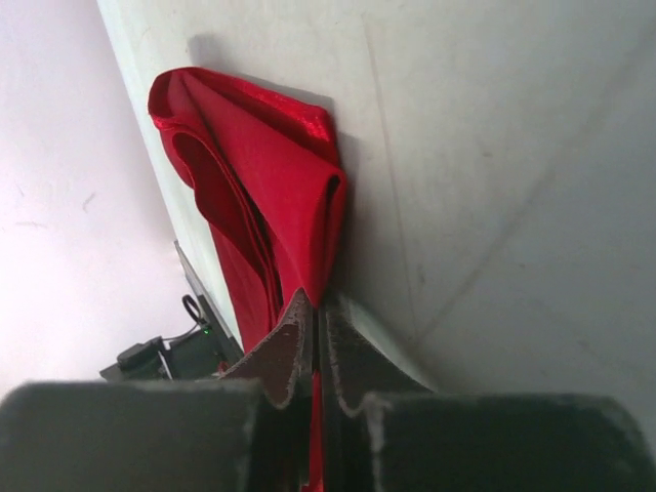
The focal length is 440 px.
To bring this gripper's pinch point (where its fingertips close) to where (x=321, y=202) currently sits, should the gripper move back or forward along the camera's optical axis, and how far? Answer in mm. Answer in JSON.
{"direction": "back", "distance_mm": 29}

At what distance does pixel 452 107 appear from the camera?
0.077 m

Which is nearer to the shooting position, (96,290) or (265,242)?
(265,242)

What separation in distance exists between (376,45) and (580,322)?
0.209ft

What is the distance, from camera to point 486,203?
3.05 inches

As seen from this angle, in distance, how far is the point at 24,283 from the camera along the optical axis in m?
0.737

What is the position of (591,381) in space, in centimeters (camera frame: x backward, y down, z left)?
(-7.0, 2.2, -4.2)

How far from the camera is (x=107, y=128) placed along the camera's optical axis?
72.1cm

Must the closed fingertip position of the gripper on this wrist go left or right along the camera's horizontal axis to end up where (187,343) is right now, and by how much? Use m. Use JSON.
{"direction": "left", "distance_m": 0.180}

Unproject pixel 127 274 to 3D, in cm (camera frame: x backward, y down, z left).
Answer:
(-81.7, 5.3, 37.5)

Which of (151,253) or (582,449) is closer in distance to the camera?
(582,449)

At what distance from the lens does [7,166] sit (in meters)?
0.672

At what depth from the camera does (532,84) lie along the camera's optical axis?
0.203 feet

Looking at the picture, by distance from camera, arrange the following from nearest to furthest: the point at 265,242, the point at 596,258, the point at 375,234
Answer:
1. the point at 596,258
2. the point at 375,234
3. the point at 265,242

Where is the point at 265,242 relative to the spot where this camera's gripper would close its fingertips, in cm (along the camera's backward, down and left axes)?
(-4.3, -1.9, 2.3)

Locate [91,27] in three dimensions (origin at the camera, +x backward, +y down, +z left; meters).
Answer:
(-0.663, -0.334, 0.361)

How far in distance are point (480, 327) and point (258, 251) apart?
0.125 meters

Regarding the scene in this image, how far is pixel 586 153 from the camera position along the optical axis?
5.8 cm

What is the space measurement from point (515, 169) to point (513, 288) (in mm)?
22

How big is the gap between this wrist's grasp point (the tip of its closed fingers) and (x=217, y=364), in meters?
0.477

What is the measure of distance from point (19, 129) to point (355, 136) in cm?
74.9

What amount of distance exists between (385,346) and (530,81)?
0.093m

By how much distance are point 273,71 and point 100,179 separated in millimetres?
708

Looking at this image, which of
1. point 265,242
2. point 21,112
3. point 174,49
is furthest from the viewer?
point 21,112

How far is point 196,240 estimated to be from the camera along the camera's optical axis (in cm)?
50.4

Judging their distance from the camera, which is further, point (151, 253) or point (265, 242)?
point (151, 253)

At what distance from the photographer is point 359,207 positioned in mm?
121
